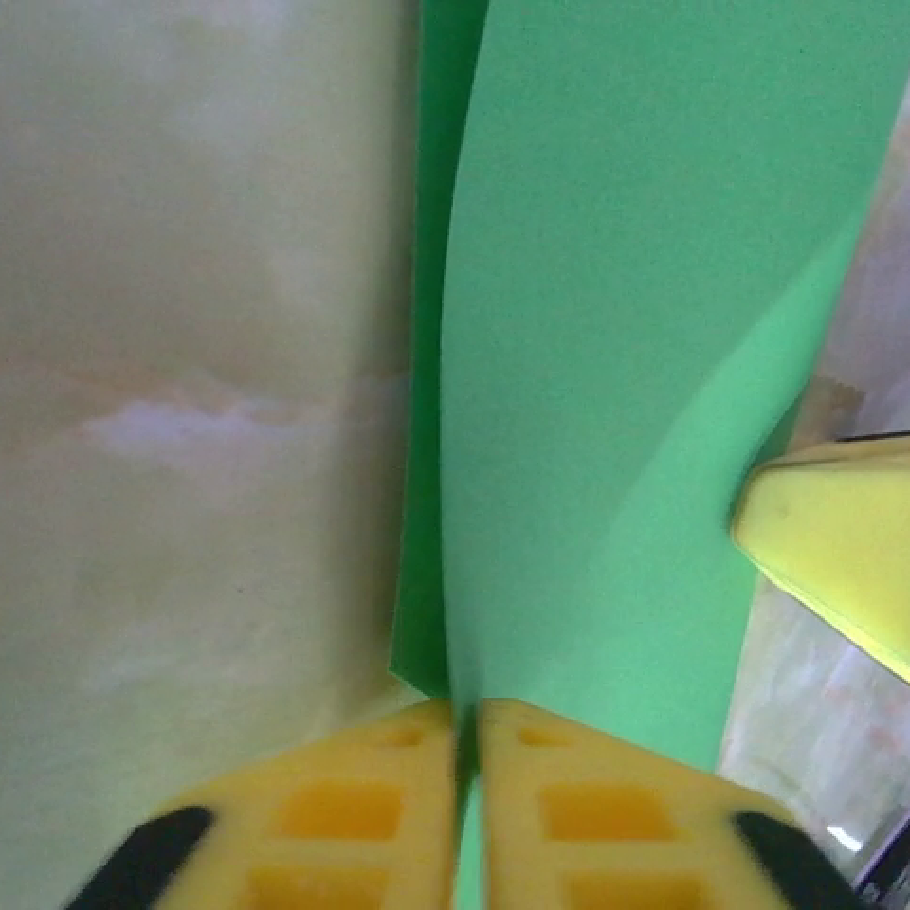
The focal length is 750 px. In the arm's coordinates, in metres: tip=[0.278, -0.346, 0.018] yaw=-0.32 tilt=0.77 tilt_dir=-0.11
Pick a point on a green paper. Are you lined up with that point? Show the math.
Green paper: pixel (446, 124)
Where the gripper would land if it went straight down: (454, 676)
Error right in the picture ≈ -0.002 m
Error up in the picture ≈ 0.066 m
Picture right, in the arm's axes = (cos(yaw), sin(yaw)) = (cos(-0.32), sin(-0.32)) = (0.949, -0.315)
Picture up, in the arm's axes = (-sin(yaw), cos(yaw)) = (0.315, 0.949)
Move = error right × picture right + error up × picture up = -0.002 × (0.949, -0.315) + 0.066 × (0.315, 0.949) = (0.019, 0.063) m
Target = tip + move = (0.278, -0.346) + (0.019, 0.063) = (0.297, -0.283) m
Distance to move = √(0.019² + 0.063²) = 0.066 m
Lined up (within 0.02 m)? 0.066 ≥ 0.02, so no
